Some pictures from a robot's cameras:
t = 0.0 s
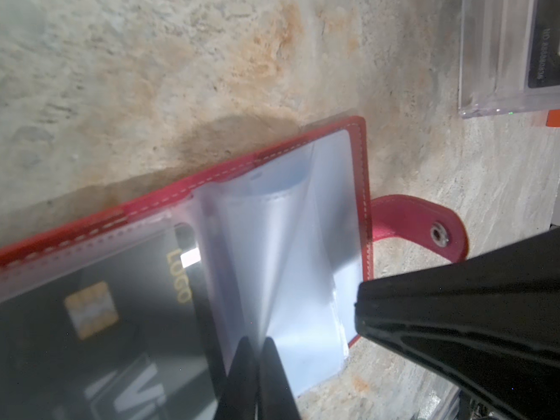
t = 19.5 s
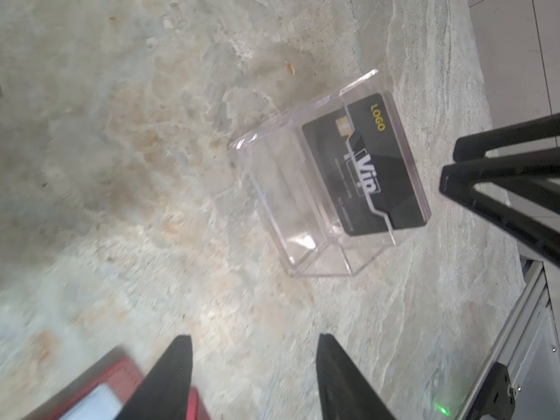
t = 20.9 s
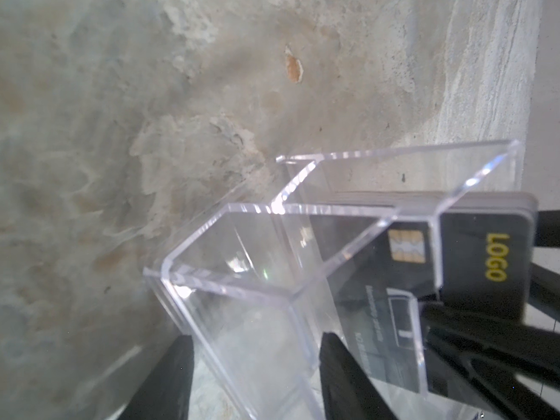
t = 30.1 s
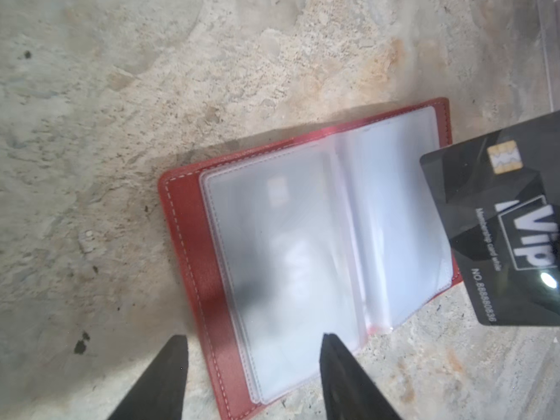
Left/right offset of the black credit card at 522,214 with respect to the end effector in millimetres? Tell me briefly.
Estimate: 119 millimetres right.
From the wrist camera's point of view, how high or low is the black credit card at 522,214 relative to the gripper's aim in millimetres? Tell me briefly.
I'd say 21 millimetres up.
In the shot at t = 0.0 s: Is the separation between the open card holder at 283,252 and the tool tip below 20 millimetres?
no
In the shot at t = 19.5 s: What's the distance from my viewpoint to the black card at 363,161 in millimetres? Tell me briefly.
Somewhere near 186 millimetres.
